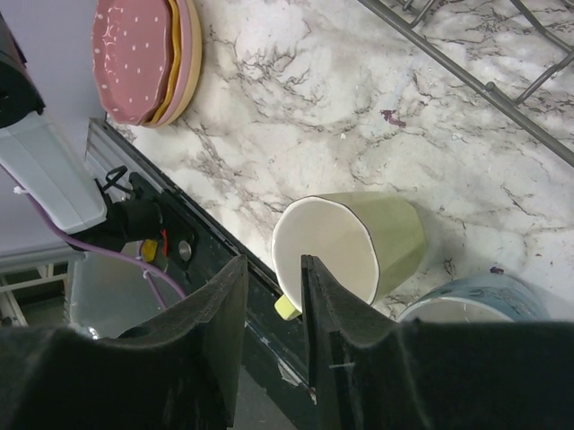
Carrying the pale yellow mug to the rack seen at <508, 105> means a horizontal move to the right in the frame.
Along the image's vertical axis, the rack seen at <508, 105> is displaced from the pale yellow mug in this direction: up.
